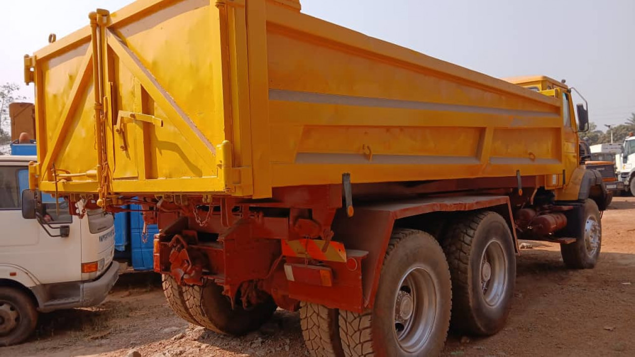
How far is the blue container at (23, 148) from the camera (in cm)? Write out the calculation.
Opposite edges: (10, 149), (36, 148)
Physical span ≈ 37.0 cm
Apparent span = √((36 − 10)² + (149 − 148)²) = 26 px
Focal length ≈ 460 px
Depth = focal length × physical span / apparent span = 460 × 37.0 / 26 = 654.6 cm
